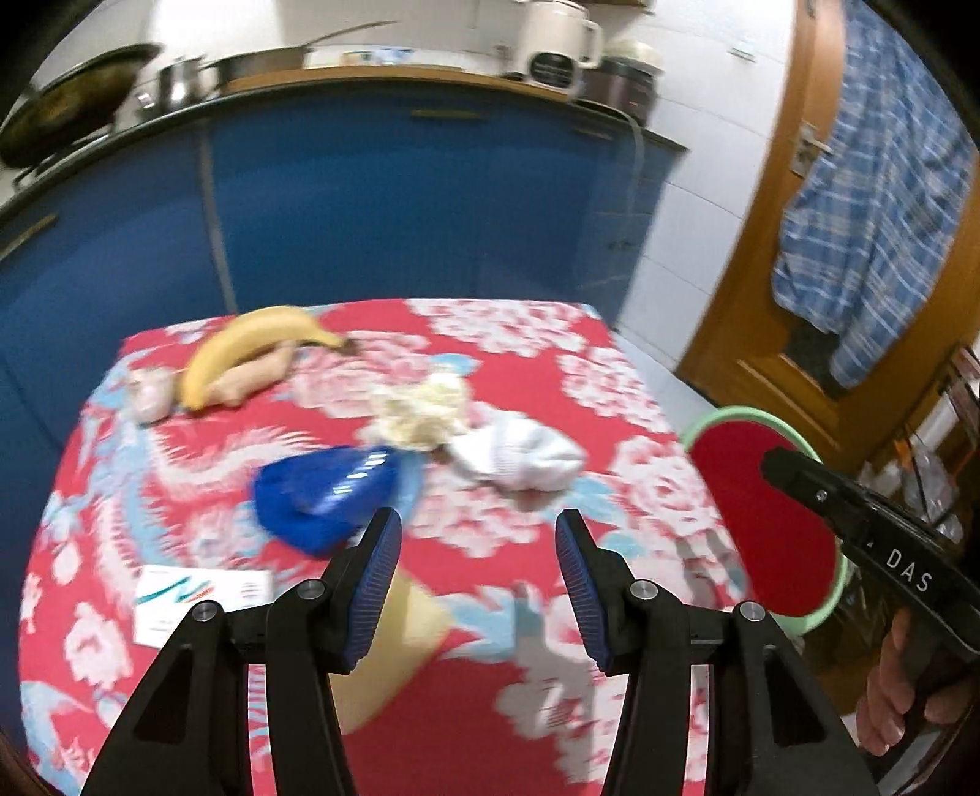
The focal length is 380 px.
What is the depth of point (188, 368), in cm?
23.7
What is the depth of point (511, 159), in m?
0.583
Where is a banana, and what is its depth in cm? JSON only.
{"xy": [267, 327], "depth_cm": 28.8}
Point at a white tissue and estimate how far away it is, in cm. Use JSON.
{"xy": [512, 452], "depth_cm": 21.5}
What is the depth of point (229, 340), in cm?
26.6
